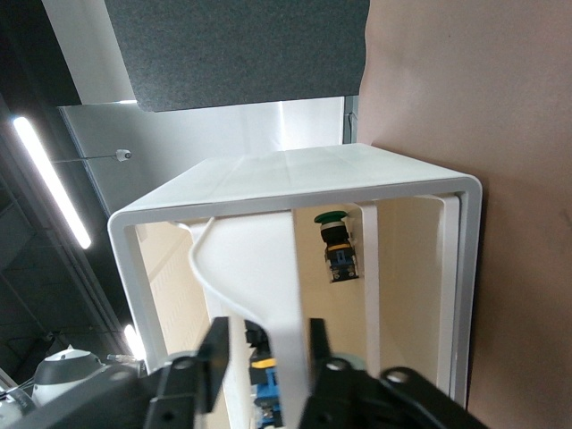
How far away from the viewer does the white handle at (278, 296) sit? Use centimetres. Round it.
16 centimetres or so.
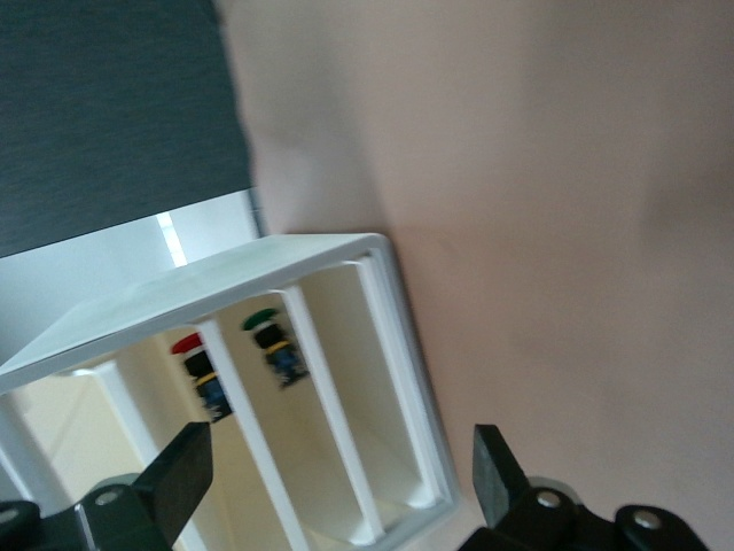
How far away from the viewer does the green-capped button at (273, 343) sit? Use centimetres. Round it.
43 centimetres or so.
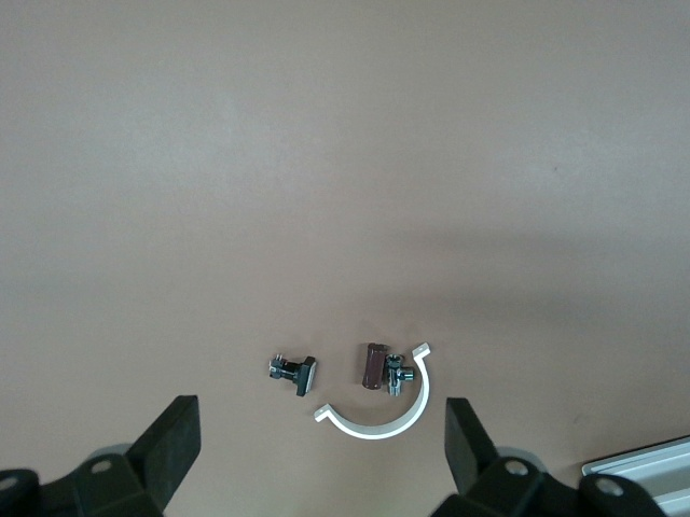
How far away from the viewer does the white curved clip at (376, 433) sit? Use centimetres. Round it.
62 centimetres or so.
